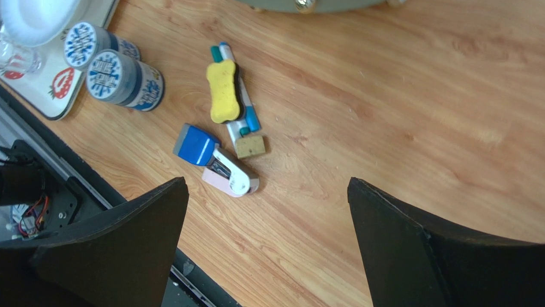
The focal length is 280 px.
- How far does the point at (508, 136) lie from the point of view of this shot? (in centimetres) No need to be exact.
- Its depth is about 25 centimetres.
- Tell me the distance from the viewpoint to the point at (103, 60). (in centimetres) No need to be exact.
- It's roughly 33 centimetres from the lens.
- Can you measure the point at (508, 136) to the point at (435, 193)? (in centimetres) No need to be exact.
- That's roughly 8 centimetres.
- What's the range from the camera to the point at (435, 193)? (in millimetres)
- Approximately 263 millimetres.
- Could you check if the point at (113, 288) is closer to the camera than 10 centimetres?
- Yes
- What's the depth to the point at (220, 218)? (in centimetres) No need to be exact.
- Around 34 centimetres.
